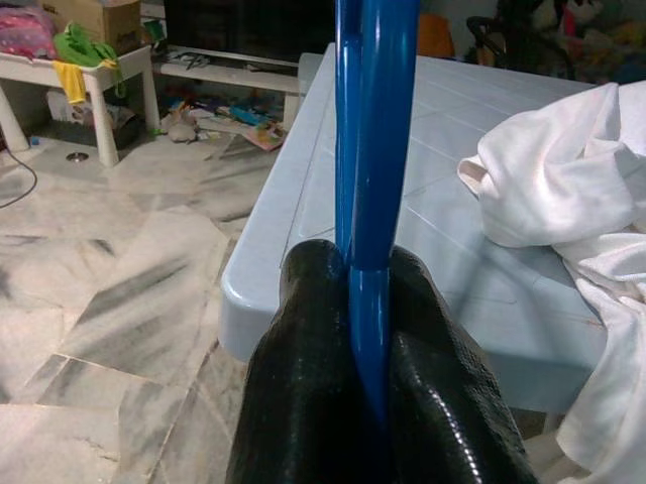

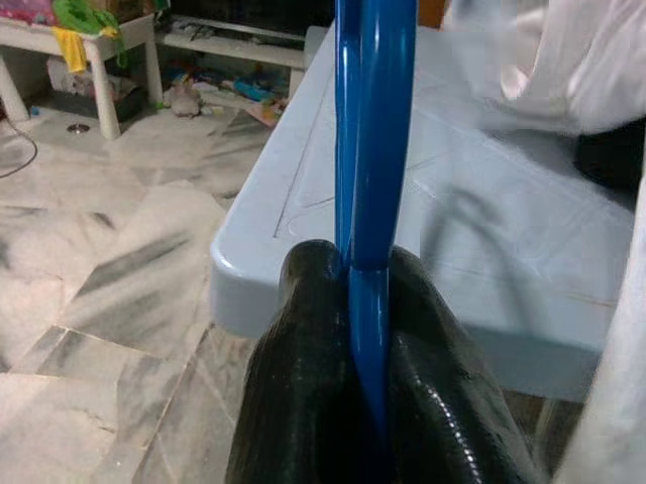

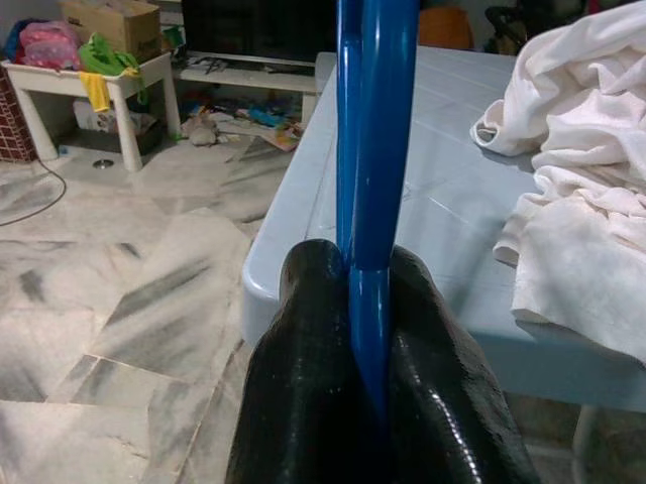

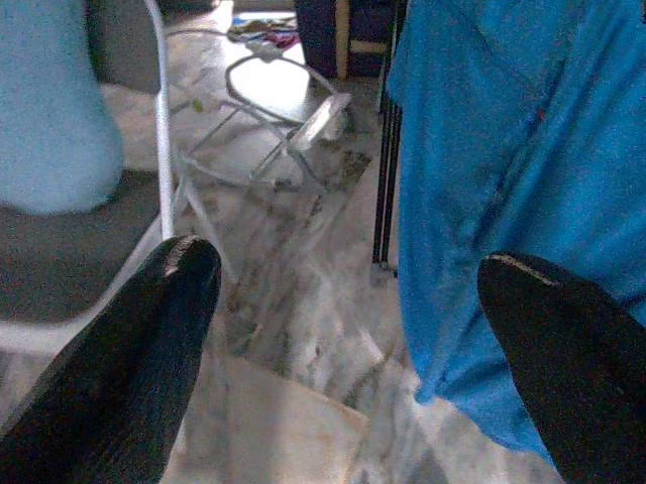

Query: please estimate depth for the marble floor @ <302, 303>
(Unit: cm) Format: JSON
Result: {"value_cm": 97.6}
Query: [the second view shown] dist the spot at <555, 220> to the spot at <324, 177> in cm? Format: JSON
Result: {"value_cm": 15.2}
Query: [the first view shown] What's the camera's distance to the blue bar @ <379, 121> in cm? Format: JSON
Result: {"value_cm": 5.8}
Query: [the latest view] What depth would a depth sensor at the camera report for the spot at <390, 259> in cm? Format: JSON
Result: {"value_cm": 104.0}
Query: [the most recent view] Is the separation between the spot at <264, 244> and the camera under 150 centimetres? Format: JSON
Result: {"value": true}
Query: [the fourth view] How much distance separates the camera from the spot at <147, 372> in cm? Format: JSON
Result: {"value_cm": 6.3}
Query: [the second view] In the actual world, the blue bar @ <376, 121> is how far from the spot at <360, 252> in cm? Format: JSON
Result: {"value_cm": 2.0}
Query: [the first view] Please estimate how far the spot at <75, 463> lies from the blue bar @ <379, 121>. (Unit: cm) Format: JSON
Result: {"value_cm": 97.3}
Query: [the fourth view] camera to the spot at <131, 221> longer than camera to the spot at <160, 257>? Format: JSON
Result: {"value": true}
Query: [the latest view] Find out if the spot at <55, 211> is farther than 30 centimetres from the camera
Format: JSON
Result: {"value": true}
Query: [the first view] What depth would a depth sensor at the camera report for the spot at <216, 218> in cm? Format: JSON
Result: {"value_cm": 136.7}
